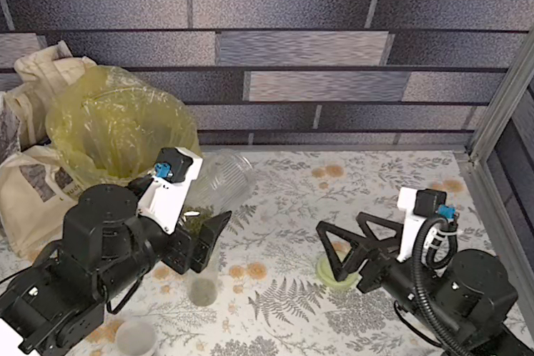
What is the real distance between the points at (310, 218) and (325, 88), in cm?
29.4
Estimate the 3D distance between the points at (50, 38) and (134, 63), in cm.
17.6
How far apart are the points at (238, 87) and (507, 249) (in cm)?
66.1
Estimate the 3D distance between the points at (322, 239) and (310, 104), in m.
0.595
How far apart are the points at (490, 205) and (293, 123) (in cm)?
48.2
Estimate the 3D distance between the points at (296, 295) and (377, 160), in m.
0.423
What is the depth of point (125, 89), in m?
0.958
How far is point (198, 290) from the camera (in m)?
0.978
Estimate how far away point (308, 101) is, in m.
1.209
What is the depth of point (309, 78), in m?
1.135
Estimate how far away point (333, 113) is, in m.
1.209
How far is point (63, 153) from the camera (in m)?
0.840
